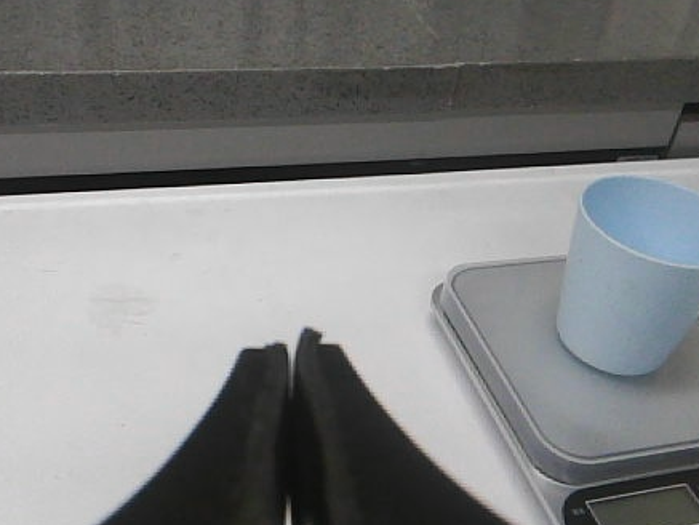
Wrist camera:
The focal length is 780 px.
how long is the thing, the cup located at (656,282)
10.1 cm end to end.
How much distance separates the camera from the scale located at (663,474)?
I'd say 38.0 cm.
